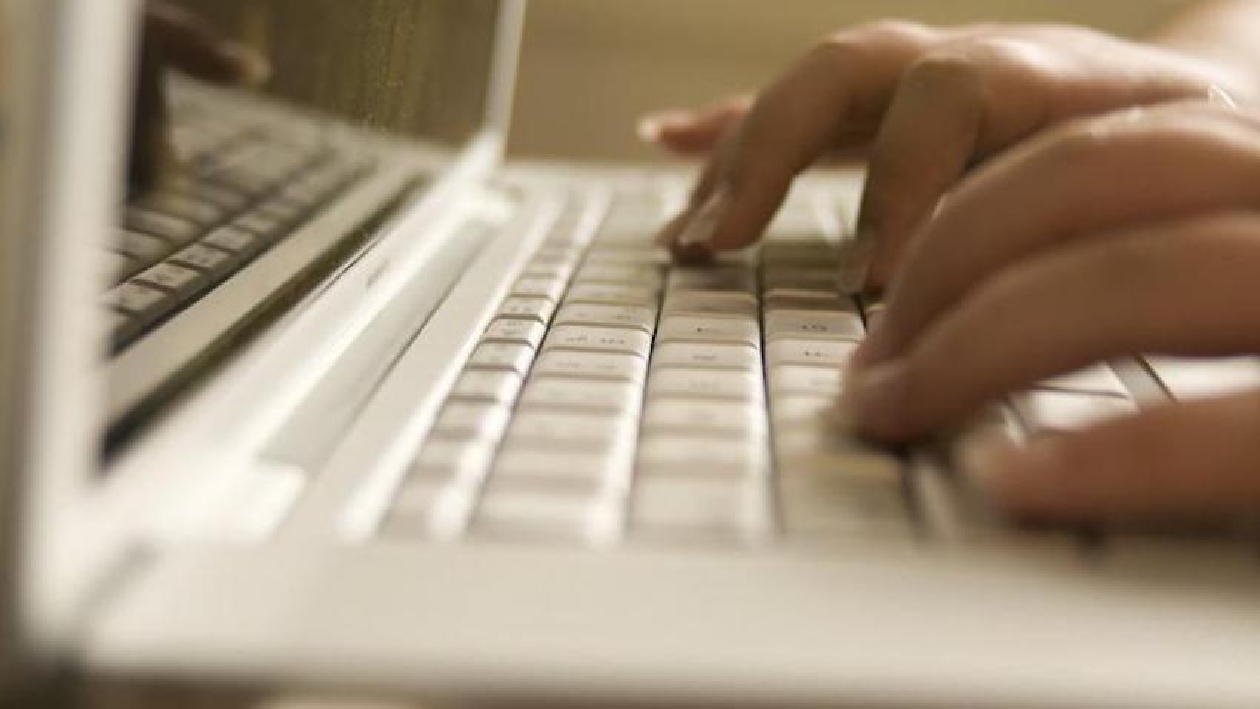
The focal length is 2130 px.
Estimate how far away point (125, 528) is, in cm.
25.9
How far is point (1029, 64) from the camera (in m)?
0.419
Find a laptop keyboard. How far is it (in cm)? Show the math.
Pixel: (679, 402)
Edge pixels: (436, 420), (1118, 378)
Apparent span = sqrt((1118 - 436)**2 + (420 - 378)**2) = 683 px
Actual span ~ 10.1 cm
Depth = focal length * actual span / apparent span = 2130 * 10.1 / 683 = 31.5 cm
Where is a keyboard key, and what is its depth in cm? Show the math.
Pixel: (701, 509)
Edge pixels: (630, 508), (771, 510)
Apparent span = sqrt((771 - 630)**2 + (510 - 508)**2) = 141 px
Actual span ~ 1.8 cm
Depth = focal length * actual span / apparent span = 2130 * 1.8 / 141 = 27.2 cm
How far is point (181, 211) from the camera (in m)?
0.403
